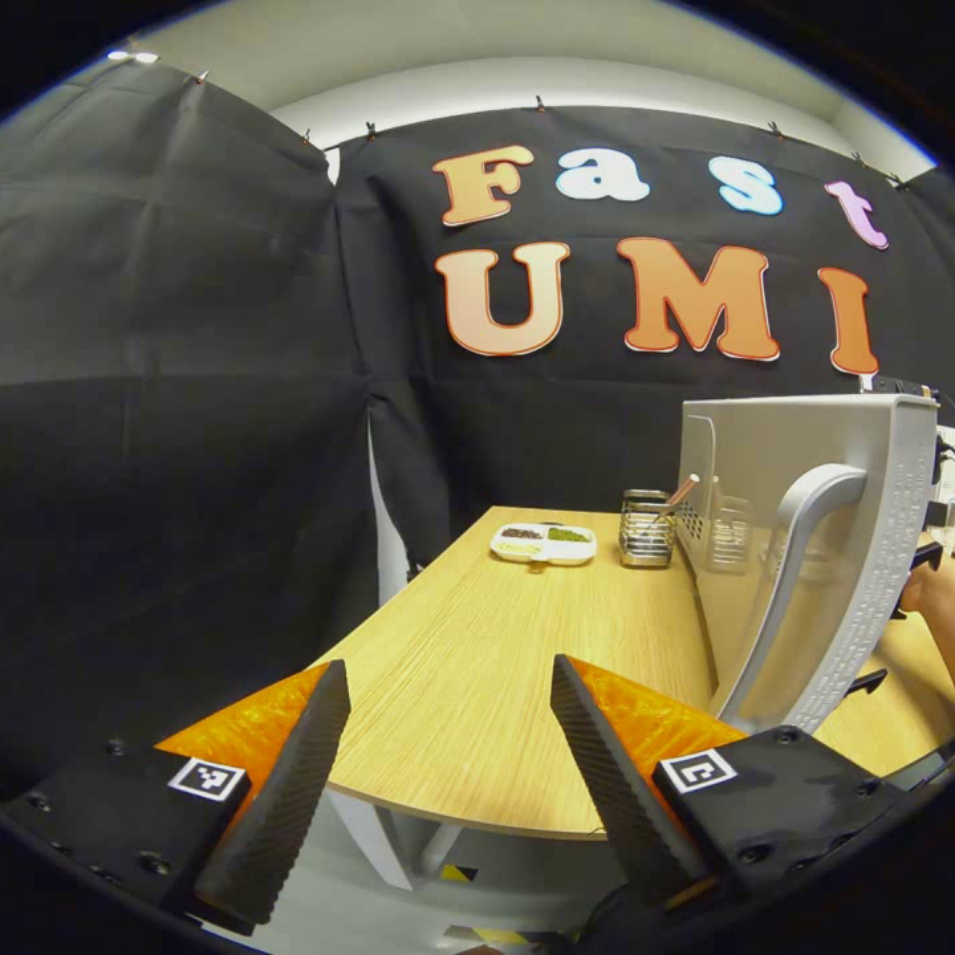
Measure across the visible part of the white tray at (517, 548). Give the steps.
Actual size: about 17.2 cm
Edge pixels: (491, 541), (596, 546)
Size in pixels = sqrt((596 - 491)^2 + (546 - 541)^2) = 105 px
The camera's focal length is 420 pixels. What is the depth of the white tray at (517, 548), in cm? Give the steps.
Depth = focal length * actual size / size in pixels = 420 * 17.2 / 105 = 68.8 cm
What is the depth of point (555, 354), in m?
0.89
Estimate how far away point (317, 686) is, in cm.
11.6
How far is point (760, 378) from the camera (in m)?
0.69
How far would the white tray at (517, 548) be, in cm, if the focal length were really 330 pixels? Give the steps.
Depth = focal length * actual size / size in pixels = 330 * 17.2 / 105 = 54.1 cm
